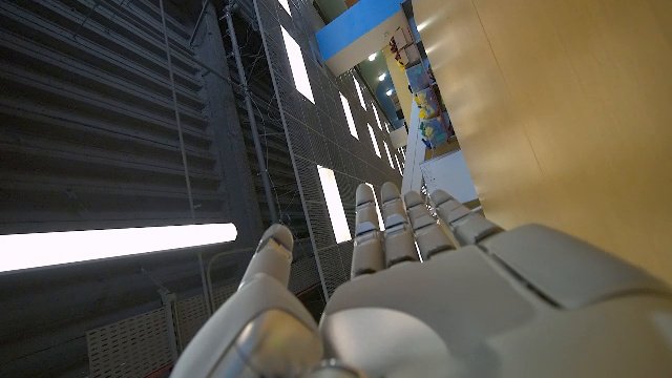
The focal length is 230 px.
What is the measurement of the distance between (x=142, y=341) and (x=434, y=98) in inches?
200.07

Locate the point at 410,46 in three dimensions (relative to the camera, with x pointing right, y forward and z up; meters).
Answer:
(1.532, 4.942, 3.009)

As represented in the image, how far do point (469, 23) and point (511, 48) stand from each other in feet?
0.62

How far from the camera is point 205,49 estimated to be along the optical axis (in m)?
3.45

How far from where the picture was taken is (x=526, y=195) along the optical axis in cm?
52.7

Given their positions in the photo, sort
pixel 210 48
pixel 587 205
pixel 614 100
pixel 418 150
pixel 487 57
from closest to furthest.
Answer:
pixel 614 100 → pixel 587 205 → pixel 487 57 → pixel 210 48 → pixel 418 150

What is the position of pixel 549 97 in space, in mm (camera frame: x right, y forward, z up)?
(295, 324, 133)

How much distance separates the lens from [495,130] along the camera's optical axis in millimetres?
587

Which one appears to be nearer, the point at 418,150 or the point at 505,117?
the point at 505,117

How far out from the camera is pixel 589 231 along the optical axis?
0.34 meters

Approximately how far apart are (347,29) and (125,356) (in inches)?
239.48

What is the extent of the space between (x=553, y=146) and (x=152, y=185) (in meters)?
2.96

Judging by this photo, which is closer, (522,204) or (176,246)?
(522,204)

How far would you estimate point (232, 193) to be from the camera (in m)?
3.02

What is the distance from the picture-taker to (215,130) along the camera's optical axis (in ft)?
10.61

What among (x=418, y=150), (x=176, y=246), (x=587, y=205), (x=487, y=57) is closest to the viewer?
(x=587, y=205)

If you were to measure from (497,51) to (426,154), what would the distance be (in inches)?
188.52

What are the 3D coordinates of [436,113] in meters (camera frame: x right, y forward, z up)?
(1.907, 4.510, 1.549)

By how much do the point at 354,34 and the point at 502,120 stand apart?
18.901 feet

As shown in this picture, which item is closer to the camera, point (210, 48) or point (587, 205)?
point (587, 205)

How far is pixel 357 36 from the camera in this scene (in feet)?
17.14

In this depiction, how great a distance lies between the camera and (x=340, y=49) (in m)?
5.38

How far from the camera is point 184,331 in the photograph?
60.37 inches
